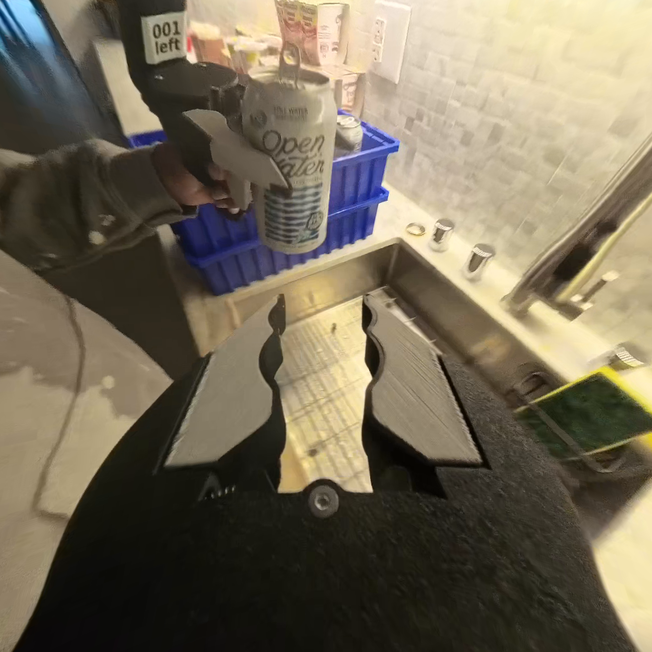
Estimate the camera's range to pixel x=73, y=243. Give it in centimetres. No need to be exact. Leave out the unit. 29
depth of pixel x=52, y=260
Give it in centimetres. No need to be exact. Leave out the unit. 30
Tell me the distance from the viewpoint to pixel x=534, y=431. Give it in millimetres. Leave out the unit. 461
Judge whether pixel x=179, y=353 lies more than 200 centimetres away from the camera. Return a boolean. false
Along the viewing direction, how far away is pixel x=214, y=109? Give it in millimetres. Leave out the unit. 219
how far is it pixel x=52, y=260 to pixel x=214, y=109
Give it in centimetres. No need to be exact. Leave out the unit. 24
